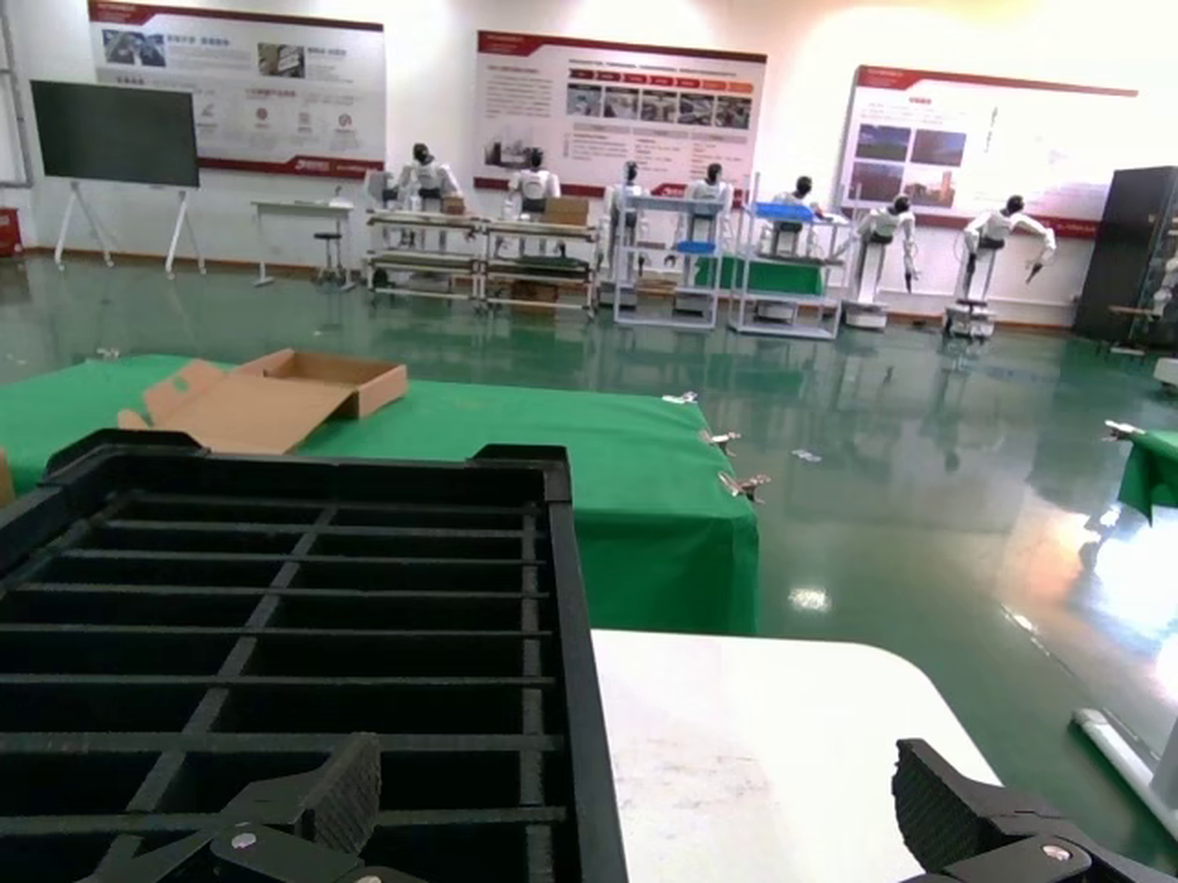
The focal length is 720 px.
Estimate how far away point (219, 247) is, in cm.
688.8
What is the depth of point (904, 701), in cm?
51.6
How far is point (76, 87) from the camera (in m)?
6.203
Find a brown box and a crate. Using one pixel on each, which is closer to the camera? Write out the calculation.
Brown box: pixel (374, 381), depth: about 121.5 cm
Crate: pixel (214, 615), depth: about 38.4 cm
Depths: 38.4 < 121.5
Closer: crate
